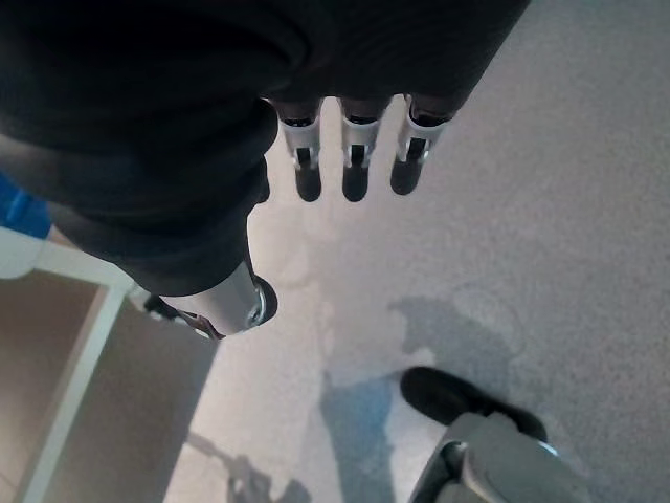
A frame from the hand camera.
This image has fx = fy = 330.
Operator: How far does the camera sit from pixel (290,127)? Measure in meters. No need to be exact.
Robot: 0.14 m
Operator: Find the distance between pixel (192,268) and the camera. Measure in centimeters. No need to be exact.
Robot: 9 cm
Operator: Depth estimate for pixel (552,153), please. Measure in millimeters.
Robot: 511 mm
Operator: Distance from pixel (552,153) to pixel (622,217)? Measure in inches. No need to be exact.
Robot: 5 in
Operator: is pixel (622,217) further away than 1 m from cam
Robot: Nope
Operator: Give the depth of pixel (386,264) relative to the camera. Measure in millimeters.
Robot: 557 mm
